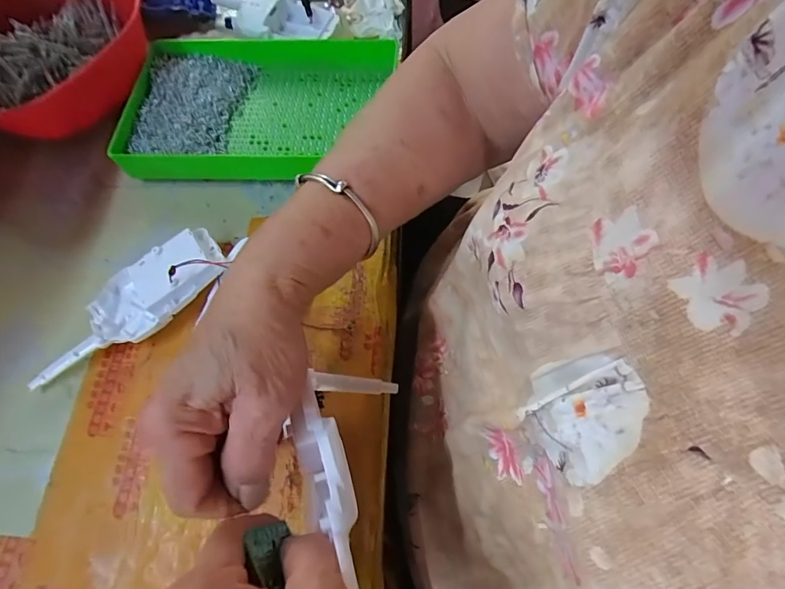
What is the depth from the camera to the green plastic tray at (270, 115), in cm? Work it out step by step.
Edge pixels: (109, 155), (398, 46)
Actual size across the view ≈ 29.0 cm
Apparent size = √((398 − 109)² + (155 − 46)²) = 309 px
Focal length ≈ 440 px
Depth = focal length × actual size / apparent size = 440 × 29.0 / 309 = 41.3 cm
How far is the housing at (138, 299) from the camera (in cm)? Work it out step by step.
Edge pixels: (28, 384), (216, 243)
Actual size across the view ≈ 17.8 cm
Apparent size = √((216 − 28)² + (384 − 243)²) = 235 px
Depth = focal length × actual size / apparent size = 440 × 17.8 / 235 = 33.3 cm
